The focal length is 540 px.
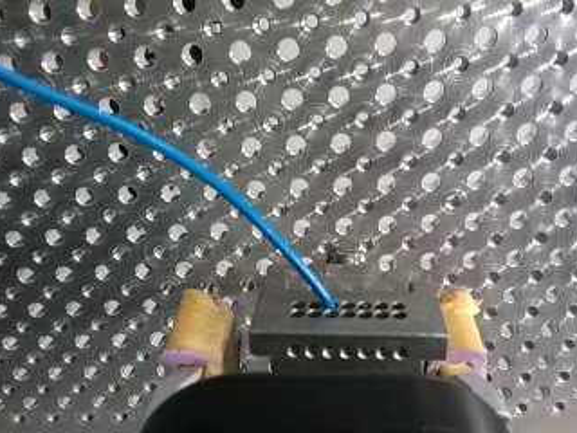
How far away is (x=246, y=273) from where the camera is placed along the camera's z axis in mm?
272

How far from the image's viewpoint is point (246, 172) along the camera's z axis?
251mm

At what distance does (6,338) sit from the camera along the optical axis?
0.297 m

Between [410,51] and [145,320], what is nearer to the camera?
[410,51]

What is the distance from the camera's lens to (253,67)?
0.234 metres

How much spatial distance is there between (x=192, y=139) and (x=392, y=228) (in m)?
0.101

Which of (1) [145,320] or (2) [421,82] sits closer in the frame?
(2) [421,82]

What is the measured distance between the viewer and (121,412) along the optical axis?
1.020 ft

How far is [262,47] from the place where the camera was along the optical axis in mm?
231

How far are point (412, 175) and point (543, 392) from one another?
0.145 meters

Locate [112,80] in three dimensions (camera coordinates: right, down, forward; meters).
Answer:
(-0.075, -0.058, 0.241)

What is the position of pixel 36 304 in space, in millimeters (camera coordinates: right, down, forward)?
(-129, 45, 288)

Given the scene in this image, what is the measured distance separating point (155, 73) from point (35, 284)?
0.127 meters

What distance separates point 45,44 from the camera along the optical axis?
23.8cm

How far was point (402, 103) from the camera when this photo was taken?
234mm

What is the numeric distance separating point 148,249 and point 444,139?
0.150m

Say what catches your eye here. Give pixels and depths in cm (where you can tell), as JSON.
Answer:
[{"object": "cable", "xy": [166, 148]}, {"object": "black connector block", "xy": [345, 325], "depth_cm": 13.1}]
